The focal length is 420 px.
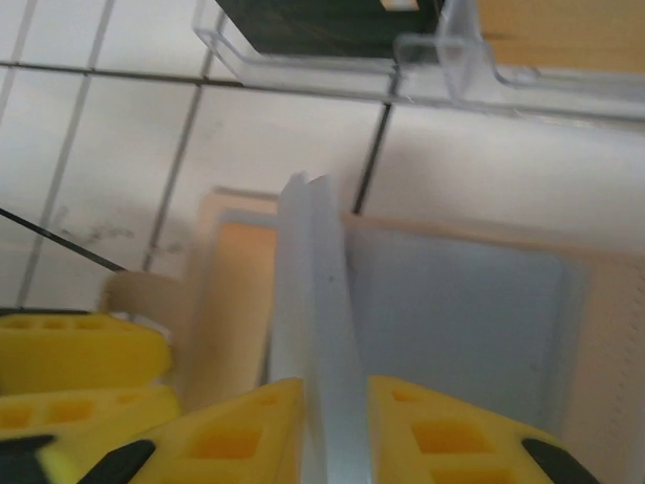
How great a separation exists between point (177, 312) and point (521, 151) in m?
0.146

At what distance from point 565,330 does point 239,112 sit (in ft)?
0.490

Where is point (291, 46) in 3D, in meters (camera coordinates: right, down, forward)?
(-0.012, -0.075, 0.158)

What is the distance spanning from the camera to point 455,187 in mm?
132

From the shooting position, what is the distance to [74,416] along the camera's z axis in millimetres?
109

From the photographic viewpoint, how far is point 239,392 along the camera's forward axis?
153mm

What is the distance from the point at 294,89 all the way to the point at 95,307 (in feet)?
0.490

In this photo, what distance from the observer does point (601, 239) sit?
11.0 cm

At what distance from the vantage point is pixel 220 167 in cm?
18.4

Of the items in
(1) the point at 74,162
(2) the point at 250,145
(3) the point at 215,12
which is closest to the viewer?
(2) the point at 250,145

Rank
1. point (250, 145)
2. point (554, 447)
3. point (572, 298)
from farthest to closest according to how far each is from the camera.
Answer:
point (250, 145), point (572, 298), point (554, 447)

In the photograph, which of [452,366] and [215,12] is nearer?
[452,366]

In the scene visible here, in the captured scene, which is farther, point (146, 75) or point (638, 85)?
point (146, 75)

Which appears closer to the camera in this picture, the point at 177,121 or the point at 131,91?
the point at 177,121

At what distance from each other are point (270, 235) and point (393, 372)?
0.232 feet

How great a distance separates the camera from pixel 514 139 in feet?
0.410

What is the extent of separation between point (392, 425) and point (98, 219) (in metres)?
0.209

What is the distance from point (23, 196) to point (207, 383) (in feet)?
0.656

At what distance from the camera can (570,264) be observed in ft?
0.370

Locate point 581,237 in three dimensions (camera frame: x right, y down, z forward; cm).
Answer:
(7.1, -0.1, 11.3)

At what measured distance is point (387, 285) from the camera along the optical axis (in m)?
0.132

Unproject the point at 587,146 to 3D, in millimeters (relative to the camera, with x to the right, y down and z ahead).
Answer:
(75, -27, 115)

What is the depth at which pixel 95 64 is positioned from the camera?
0.807 ft
